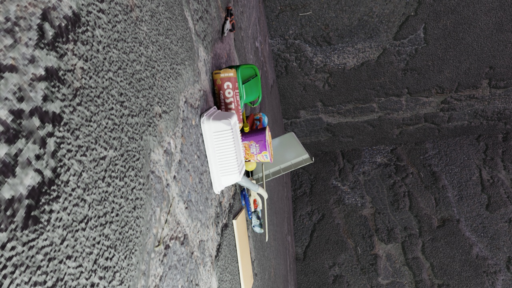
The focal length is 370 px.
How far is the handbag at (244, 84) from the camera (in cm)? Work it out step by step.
Edge pixels: (240, 64), (256, 106)
Physical size: about 11.7 cm
Size in pixels = sqrt((256 - 240)^2 + (106 - 64)^2) = 45 px
Depth = focal length * physical size / size in pixels = 370 * 11.7 / 45 = 96.2 cm
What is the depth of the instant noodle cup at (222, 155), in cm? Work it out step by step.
Edge pixels: (214, 106), (230, 185)
Physical size: about 17.6 cm
Size in pixels = sqrt((230 - 214)^2 + (185 - 106)^2) = 81 px
Depth = focal length * physical size / size in pixels = 370 * 17.6 / 81 = 80.4 cm
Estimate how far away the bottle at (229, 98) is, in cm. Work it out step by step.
Edge pixels: (231, 68), (239, 128)
Physical size: about 14.5 cm
Size in pixels = sqrt((239 - 231)^2 + (128 - 68)^2) = 61 px
Depth = focal length * physical size / size in pixels = 370 * 14.5 / 61 = 88.0 cm
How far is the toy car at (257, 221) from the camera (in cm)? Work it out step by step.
Edge pixels: (254, 211), (258, 233)
Physical size: about 7.1 cm
Size in pixels = sqrt((258 - 254)^2 + (233 - 211)^2) = 22 px
Depth = focal length * physical size / size in pixels = 370 * 7.1 / 22 = 119.4 cm
